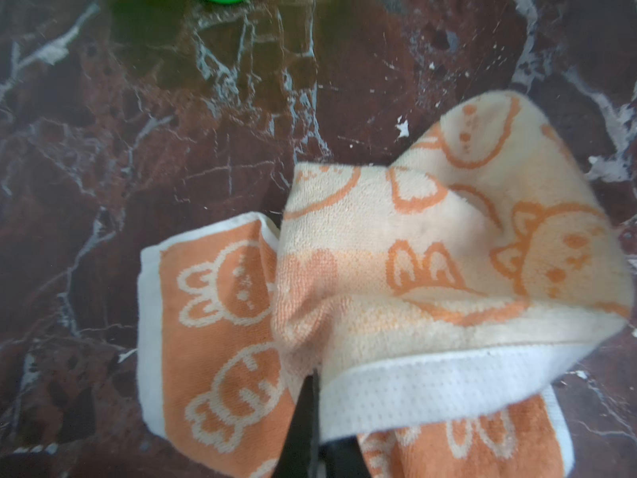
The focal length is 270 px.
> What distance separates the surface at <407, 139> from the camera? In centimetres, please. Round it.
Somewhere near 18 cm.
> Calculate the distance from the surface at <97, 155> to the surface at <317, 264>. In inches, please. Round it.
About 8 in.
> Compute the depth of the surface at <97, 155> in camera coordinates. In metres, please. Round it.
Roughly 0.20 m.
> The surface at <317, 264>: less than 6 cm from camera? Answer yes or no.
No
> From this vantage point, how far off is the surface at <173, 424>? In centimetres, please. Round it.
The camera is 15 cm from the surface at <173, 424>.
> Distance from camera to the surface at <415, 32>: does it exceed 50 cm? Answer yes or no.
No
